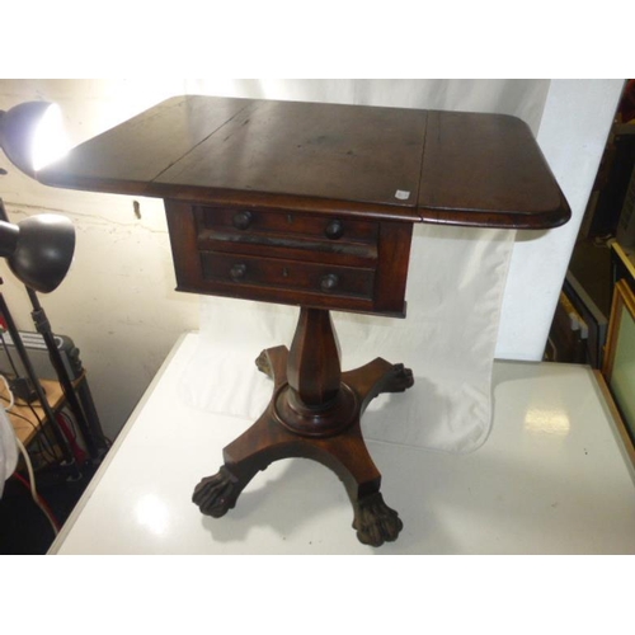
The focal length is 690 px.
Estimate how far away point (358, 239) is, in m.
1.046
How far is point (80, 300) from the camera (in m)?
1.896
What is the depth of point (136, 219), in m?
1.685
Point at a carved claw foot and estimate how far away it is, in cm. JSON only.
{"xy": [376, 521], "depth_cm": 130.2}
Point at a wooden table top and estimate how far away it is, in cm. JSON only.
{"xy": [323, 160], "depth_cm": 108.6}
